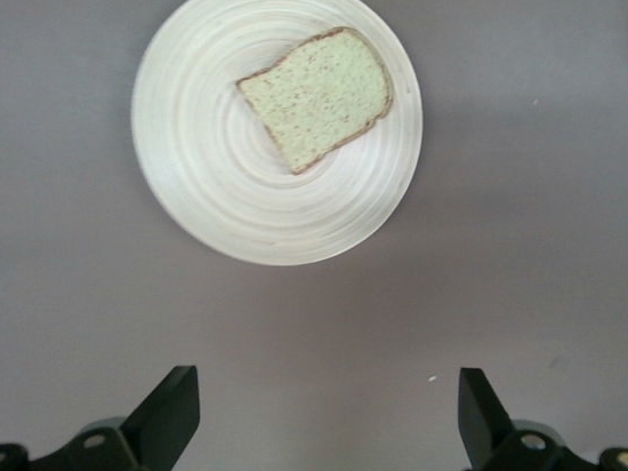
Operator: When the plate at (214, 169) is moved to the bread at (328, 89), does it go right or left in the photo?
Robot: Right.
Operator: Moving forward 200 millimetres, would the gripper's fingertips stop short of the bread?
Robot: Yep.
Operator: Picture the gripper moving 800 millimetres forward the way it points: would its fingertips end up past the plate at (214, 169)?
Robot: Yep.
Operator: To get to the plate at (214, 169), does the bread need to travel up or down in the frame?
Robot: Down.
